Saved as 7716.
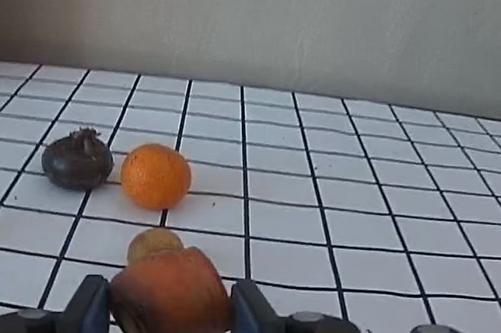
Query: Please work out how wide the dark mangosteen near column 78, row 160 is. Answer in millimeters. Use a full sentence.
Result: To fit around the dark mangosteen near column 78, row 160, the fingers should spread 40mm.
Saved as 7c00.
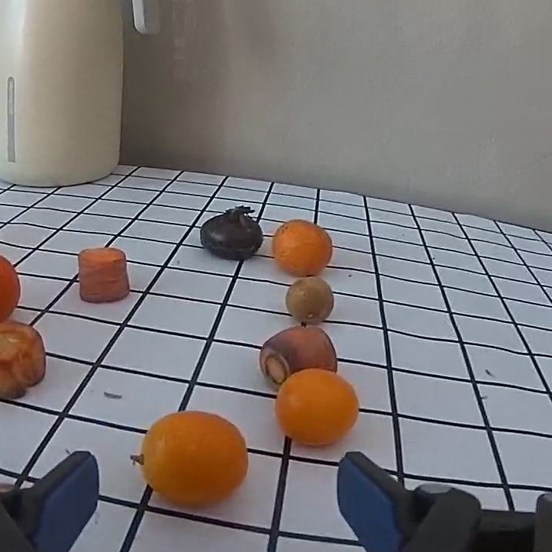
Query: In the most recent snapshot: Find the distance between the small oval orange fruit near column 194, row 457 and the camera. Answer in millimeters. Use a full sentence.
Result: From the lens, the small oval orange fruit near column 194, row 457 is about 185mm away.
